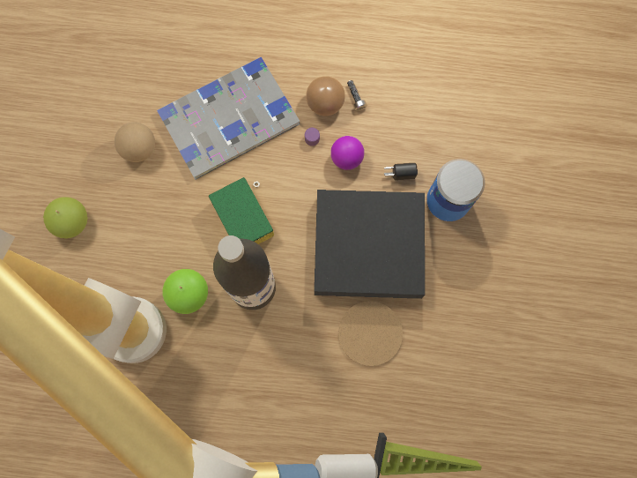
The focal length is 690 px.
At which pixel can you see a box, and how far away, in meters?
[370,244], 1.100 meters

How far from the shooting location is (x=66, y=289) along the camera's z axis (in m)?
0.787

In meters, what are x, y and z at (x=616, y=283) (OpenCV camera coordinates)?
(0.488, 0.073, 1.129)

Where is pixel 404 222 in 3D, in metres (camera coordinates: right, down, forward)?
(0.139, -0.026, 1.109)

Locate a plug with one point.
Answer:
(403, 171)

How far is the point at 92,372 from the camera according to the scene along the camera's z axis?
0.642 metres

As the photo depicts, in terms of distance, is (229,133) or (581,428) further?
(229,133)

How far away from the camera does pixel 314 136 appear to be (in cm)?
116.3

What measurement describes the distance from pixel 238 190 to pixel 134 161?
0.185m

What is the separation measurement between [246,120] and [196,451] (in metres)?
0.654

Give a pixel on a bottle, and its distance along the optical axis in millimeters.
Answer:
[244,272], 902 millimeters

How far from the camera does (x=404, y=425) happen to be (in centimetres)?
107.8

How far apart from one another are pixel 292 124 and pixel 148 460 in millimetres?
674

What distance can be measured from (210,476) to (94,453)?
48.8cm

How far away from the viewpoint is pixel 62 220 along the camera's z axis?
3.571 ft

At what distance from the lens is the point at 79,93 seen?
1.203m

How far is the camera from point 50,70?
1.214 m

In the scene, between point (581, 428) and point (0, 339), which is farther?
point (581, 428)

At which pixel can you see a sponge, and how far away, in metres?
[241, 212], 1.115 metres

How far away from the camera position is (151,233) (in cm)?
114.7
